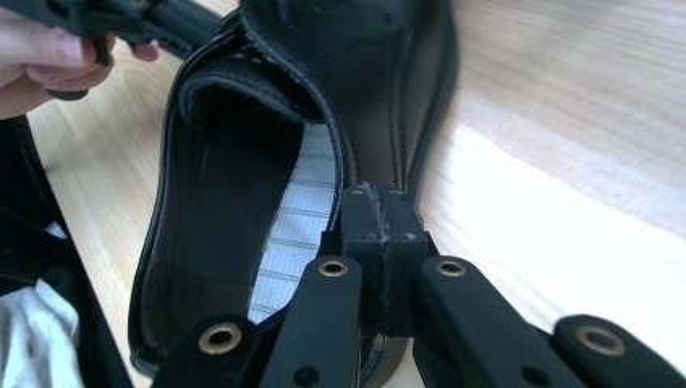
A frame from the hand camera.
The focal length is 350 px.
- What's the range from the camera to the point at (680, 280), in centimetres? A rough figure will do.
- 13 centimetres
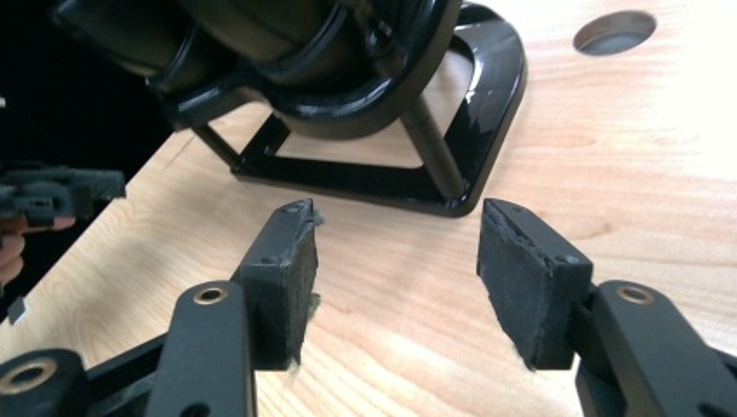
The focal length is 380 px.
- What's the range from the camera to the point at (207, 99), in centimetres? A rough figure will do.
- 27 centimetres
